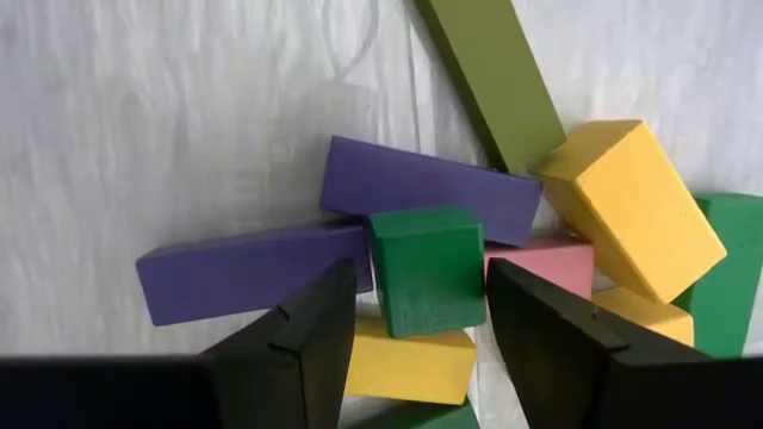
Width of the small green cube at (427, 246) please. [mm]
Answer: About 29 mm across.
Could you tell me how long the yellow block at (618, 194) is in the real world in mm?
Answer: around 68 mm
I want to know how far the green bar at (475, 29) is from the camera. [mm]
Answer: Approximately 126 mm.
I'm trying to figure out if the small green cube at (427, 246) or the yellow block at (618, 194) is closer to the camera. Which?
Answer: The small green cube is closer to the camera.
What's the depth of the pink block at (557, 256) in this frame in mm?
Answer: It's 144 mm away.
